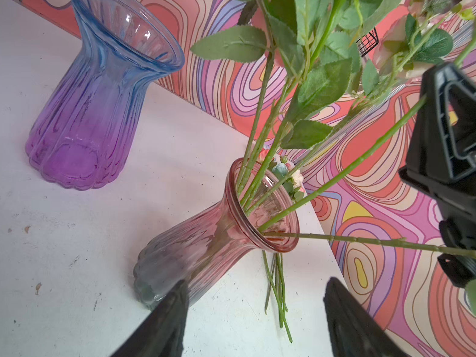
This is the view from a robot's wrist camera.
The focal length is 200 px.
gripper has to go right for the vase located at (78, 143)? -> nope
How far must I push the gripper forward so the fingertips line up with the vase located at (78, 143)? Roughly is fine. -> 17 centimeters
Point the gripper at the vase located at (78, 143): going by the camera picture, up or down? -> up
